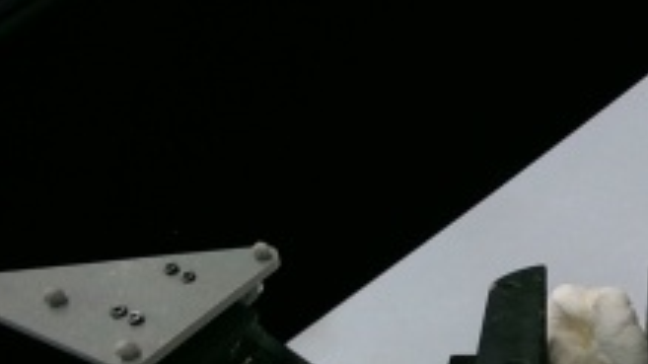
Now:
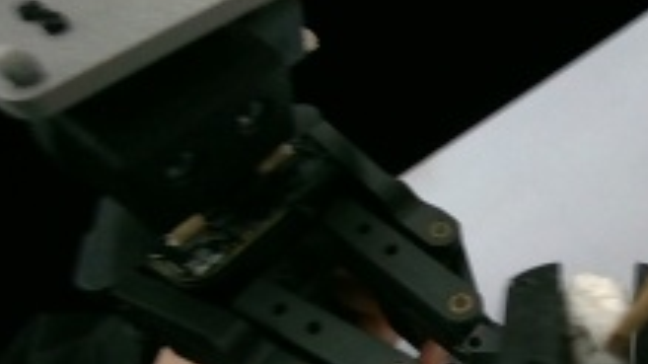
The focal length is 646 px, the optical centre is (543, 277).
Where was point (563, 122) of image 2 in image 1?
[441, 283]
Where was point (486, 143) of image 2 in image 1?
[377, 300]
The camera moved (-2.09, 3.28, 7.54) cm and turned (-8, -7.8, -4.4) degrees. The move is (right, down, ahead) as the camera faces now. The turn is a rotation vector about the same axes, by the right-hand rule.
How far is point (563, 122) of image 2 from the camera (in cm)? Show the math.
Same point in image 1: (441, 283)
Lens distortion: small
Without the rotation = (441, 283) rotated by (8, 7.8, 4.4) degrees = (533, 188)
Disparity in y = 188 - 122 = 66 px
Pixels from centre = 188 - 277 = -89 px
Depth = (focal length · move down - pixels from centre · move ahead) / disparity = (646 · 3.28 - (-89) · 7.54) / 66 = (2118.88 - (-671.06)) / 66 = 2789.94 / 66 = 42.3 cm
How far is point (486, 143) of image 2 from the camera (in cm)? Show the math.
Same point in image 1: (377, 300)
Lens distortion: small
Without the rotation = (377, 300) rotated by (8, 7.8, 4.4) degrees = (470, 201)
Disparity in y = 201 - 143 = 58 px
Pixels from centre = 201 - 277 = -76 px
Depth = (focal length · move down - pixels from centre · move ahead) / disparity = (646 · 3.28 - (-76) · 7.54) / 58 = (2118.88 - (-573.04)) / 58 = 2691.92 / 58 = 46.4 cm
